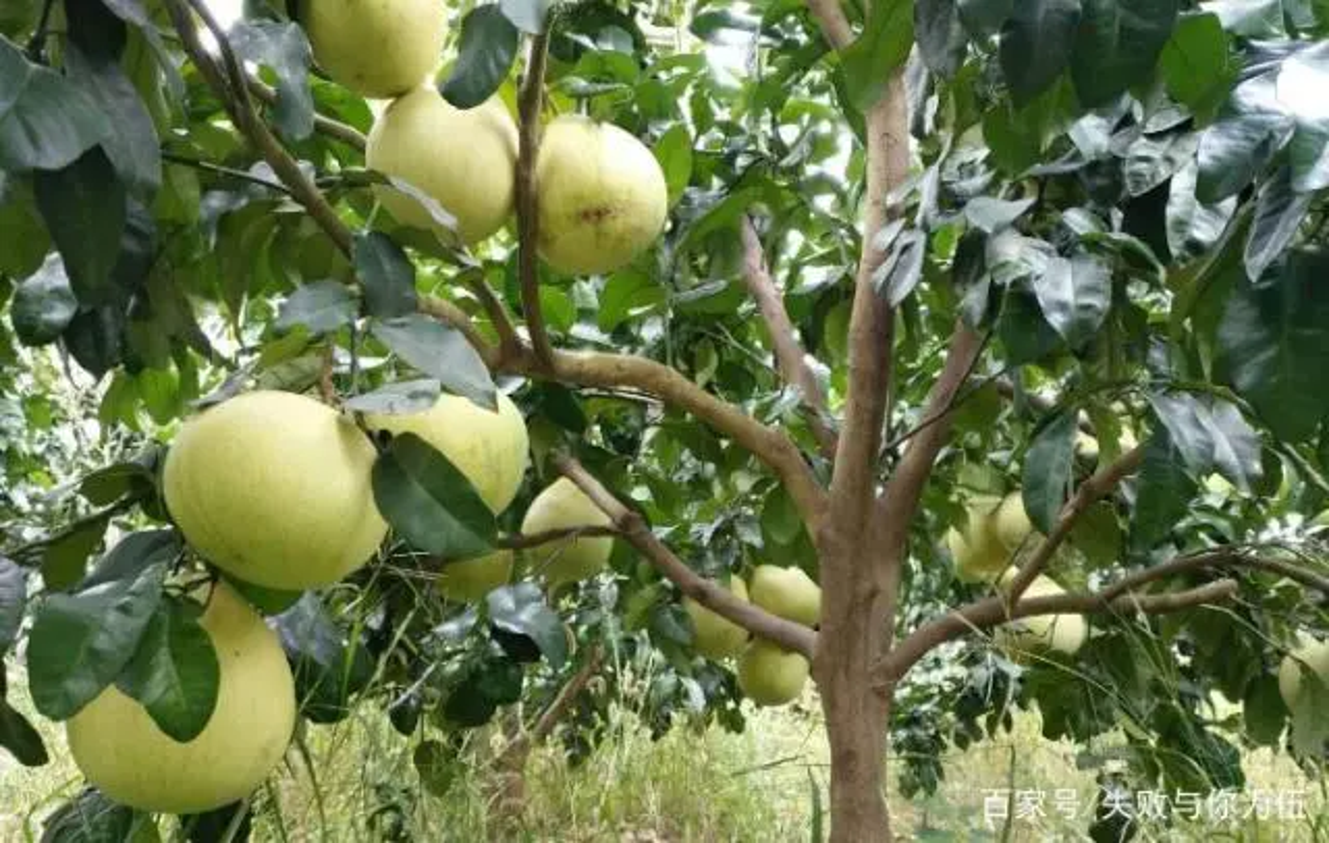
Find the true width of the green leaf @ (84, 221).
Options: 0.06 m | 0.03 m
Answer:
0.06 m
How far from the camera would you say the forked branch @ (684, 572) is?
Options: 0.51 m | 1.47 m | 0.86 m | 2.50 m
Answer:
2.50 m
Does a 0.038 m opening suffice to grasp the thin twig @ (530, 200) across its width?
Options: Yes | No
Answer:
Yes
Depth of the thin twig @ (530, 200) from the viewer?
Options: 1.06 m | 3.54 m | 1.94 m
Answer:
1.94 m
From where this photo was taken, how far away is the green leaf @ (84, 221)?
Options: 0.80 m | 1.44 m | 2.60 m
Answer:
1.44 m
